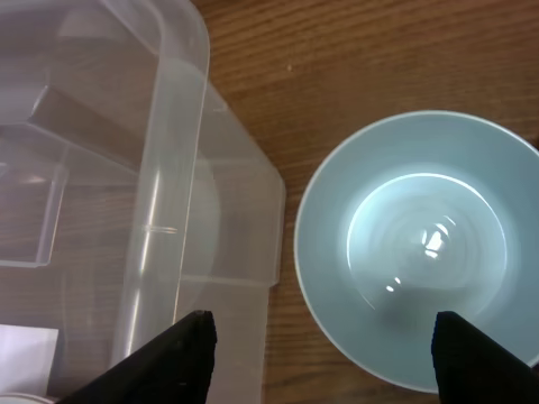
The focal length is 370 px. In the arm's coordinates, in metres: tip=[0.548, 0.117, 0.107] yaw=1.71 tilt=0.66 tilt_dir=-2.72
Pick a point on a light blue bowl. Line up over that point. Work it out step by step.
Light blue bowl: pixel (439, 247)
Spot straight below the gripper: (359, 305)
Error right in the picture ~ 0.044 m
Error up in the picture ~ 0.031 m
Picture right, in the arm's axes = (cos(yaw), sin(yaw)) = (cos(1.71), sin(1.71)) = (-0.139, 0.990)
Picture up, in the arm's axes = (-sin(yaw), cos(yaw)) = (-0.990, -0.139)
Move = error right * picture right + error up * picture up = 0.044 * (-0.139, 0.990) + 0.031 * (-0.990, -0.139) = (-0.037, 0.039) m
Goal = tip + move = (0.548, 0.117) + (-0.037, 0.039) = (0.511, 0.156) m
Length of the move = sqrt((-0.037)**2 + 0.039**2) = 0.054 m
Lined up before moving (within 0.02 m)? 0.054 >= 0.02, so no
